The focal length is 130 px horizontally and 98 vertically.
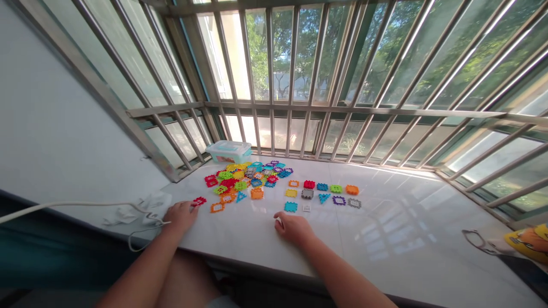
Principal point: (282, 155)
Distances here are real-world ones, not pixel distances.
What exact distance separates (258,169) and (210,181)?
0.847 feet

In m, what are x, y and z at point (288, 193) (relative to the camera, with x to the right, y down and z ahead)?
(0.027, 0.230, 0.611)

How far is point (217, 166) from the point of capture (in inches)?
31.93

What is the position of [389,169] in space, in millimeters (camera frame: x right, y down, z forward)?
(690, 115, 857)

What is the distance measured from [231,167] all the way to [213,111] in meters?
0.493

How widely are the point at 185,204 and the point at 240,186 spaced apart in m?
0.220

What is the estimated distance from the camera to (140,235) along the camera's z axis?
17.48 inches

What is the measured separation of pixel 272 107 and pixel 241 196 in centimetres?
60.1

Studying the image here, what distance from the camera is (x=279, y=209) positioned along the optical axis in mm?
532

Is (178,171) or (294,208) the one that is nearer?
(294,208)

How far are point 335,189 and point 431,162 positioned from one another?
74.9cm

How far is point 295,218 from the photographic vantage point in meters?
0.435

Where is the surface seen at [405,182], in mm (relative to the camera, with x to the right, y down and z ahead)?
(829, 230, 892)

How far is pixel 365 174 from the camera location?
91.2cm

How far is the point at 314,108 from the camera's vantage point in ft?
2.177

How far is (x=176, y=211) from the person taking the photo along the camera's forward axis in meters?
0.470

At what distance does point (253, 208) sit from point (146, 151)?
53.1cm

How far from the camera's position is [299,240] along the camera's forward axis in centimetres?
40.0

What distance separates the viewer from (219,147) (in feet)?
2.745
